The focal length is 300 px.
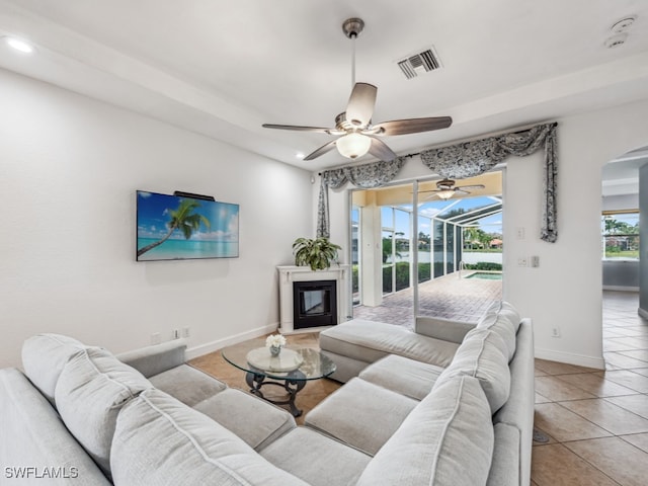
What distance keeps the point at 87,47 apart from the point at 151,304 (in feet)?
7.55

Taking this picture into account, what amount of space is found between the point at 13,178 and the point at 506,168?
4.84 metres

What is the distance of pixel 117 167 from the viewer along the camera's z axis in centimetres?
291

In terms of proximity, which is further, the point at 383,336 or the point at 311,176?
the point at 311,176

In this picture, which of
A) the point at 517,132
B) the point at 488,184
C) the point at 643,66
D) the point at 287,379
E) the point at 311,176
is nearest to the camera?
the point at 287,379

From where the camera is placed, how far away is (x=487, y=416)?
35.9 inches

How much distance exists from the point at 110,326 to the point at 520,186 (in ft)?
15.1

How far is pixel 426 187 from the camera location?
441 cm

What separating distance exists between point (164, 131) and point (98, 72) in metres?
0.93

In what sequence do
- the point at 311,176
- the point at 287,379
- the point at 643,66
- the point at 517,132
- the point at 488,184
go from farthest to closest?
1. the point at 311,176
2. the point at 488,184
3. the point at 517,132
4. the point at 643,66
5. the point at 287,379

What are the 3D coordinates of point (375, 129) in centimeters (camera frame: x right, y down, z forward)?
(38, -85, 222)

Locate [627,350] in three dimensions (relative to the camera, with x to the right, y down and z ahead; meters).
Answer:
(3.62, 1.29, 3.57)

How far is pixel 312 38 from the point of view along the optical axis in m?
2.22

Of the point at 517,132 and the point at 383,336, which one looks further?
the point at 517,132

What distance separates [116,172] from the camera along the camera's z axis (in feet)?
9.51

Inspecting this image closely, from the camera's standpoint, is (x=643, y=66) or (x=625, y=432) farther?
(x=643, y=66)

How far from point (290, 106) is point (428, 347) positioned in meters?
2.78

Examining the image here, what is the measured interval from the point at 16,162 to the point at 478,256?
5019mm

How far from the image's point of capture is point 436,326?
2676 millimetres

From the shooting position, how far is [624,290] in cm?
752

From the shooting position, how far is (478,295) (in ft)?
14.5

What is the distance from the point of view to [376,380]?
195 cm

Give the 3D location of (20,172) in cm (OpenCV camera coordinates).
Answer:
(-241, -56, 237)
